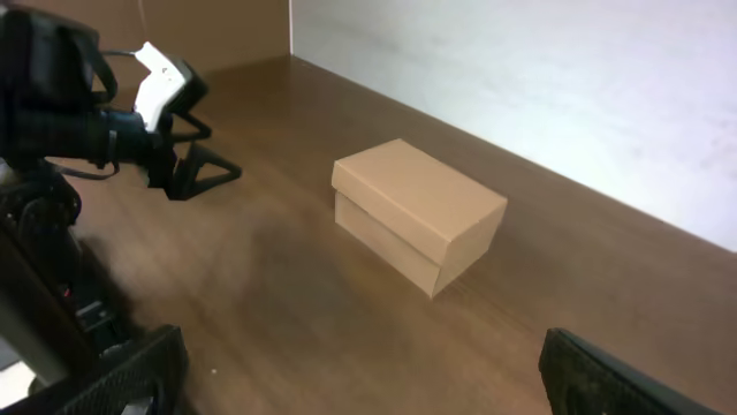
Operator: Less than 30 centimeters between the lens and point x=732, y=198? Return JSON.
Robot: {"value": false}
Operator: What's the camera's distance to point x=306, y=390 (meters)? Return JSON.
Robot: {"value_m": 0.379}
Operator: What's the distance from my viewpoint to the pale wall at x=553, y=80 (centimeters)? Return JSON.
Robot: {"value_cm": 69.3}
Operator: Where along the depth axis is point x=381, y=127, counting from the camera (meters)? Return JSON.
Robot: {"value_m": 0.842}
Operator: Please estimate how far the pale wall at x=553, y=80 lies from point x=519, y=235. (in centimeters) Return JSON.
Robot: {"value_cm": 31.7}
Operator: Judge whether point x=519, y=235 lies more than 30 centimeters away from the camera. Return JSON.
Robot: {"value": true}
